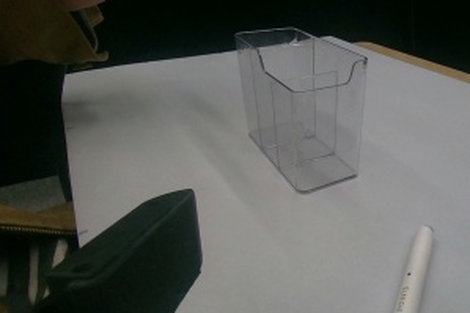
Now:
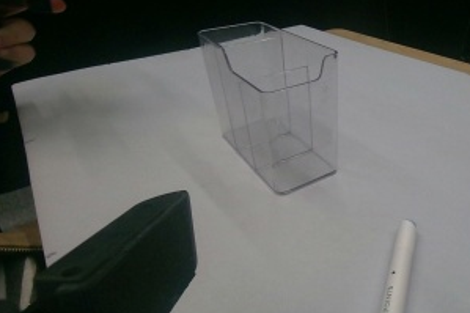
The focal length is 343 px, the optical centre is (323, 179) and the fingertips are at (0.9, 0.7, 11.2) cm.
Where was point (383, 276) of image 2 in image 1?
[399, 278]
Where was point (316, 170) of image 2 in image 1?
[338, 173]
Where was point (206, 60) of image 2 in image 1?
[241, 61]
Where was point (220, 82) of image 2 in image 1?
[252, 83]
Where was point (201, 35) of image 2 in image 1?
[238, 37]
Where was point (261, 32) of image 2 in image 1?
[295, 38]
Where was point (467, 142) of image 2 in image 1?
out of view
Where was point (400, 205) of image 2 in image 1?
[417, 210]
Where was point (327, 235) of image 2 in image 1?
[345, 235]
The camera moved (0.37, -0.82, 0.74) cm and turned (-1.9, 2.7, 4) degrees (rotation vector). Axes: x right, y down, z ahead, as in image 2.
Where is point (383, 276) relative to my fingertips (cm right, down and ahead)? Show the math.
Match in image 1: (399, 278)
Lens distortion: small
Corrected for the turn = (399, 278) rotated by (1.9, -2.7, -4) degrees = (388, 260)
Parallax in y = 260 - 276 = -16 px
Pixels from centre = 260 - 179 = 81 px
Depth = (focal length * move down - pixels from centre * move ahead) / parallax = (343 * (-0.82) - 81 * 0.74) / (-16) = (-281.26 - 59.94) / (-16) = -341.2 / (-16) = 21.3 cm
Right of the camera = (x - centre x) * depth / focal length = (383 - 323) * 21.3 / 343 = 3.7 cm
Down from the camera = (y - centre y) * depth / focal length = (276 - 179) * 21.3 / 343 = 6.0 cm
Offset = (right, down, depth) - fingertips = (3.7, 6.0, 21.3) - (0.9, 0.7, 11.2) = (2.8, 5.3, 10.1) cm
Between the fingers? no
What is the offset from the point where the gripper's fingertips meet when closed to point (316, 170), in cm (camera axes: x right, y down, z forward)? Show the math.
Match in image 1: (338, 173)
Lens distortion: small
Corrected for the turn = (338, 173) rotated by (1.9, -2.7, -4) degrees = (321, 161)
Parallax in y = 161 - 170 = -9 px, too small to triangulate
Depth ≈ 28.3 cm
Right of the camera = (x - centre x) * depth / focal length = (316 - 323) * 28.3 / 343 = -0.6 cm
Down from the camera = (y - centre y) * depth / focal length = (170 - 179) * 28.3 / 343 = -0.7 cm
Offset = (right, down, depth) - fingertips = (-0.6, -0.7, 28.3) - (0.9, 0.7, 11.2) = (-1.5, -1.4, 17.1) cm
Between the fingers? no
